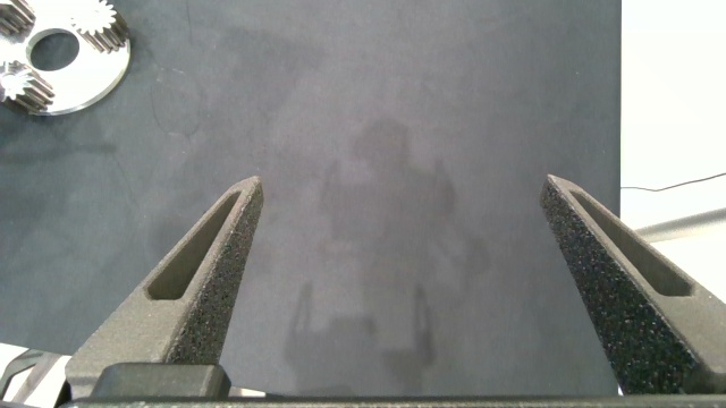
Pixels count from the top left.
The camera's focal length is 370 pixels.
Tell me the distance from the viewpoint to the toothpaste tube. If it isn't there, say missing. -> missing
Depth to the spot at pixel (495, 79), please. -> Approximately 0.40 metres.
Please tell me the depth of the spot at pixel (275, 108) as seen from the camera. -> Approximately 0.38 metres.
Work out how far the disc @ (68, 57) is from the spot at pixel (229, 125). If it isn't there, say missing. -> Approximately 0.18 metres.
